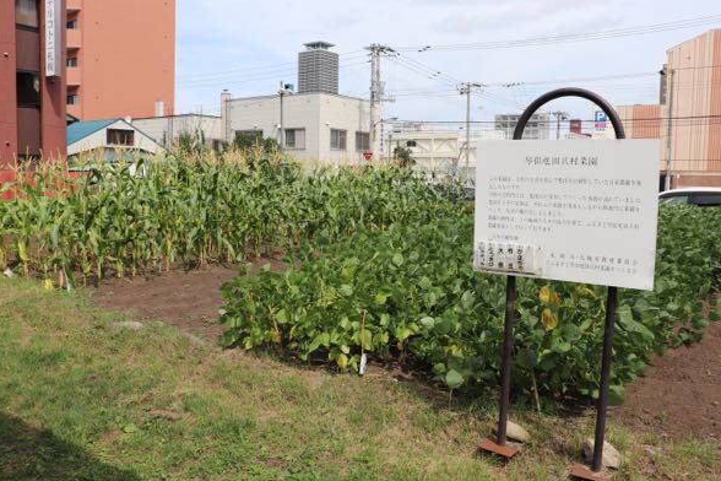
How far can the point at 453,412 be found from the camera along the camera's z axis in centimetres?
444

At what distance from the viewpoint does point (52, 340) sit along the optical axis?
6.18 metres

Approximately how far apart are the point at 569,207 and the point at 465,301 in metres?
1.24

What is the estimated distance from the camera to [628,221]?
11.4ft

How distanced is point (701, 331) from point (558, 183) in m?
3.37

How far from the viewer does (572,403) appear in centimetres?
471

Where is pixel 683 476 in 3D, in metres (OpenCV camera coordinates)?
(1.77, 1.29, 3.64)

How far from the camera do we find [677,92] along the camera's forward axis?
52.5 m

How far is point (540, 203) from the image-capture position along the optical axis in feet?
12.2

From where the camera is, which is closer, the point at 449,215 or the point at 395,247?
the point at 395,247

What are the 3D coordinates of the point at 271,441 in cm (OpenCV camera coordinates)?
(-56, 127, 415)

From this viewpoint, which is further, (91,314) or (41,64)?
(41,64)

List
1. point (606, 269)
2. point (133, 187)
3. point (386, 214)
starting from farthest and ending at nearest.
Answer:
1. point (386, 214)
2. point (133, 187)
3. point (606, 269)

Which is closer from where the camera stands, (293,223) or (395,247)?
(395,247)

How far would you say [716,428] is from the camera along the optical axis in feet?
14.0

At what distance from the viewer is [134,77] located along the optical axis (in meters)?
45.6

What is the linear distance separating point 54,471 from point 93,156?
23.7 ft

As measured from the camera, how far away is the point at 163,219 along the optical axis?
940 centimetres

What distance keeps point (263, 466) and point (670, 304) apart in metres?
3.09

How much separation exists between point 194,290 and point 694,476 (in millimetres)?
6193

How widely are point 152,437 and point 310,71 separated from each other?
189ft

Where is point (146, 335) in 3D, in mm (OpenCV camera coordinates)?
(-2011, 893, 6150)

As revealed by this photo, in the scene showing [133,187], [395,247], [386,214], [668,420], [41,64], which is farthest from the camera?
[41,64]
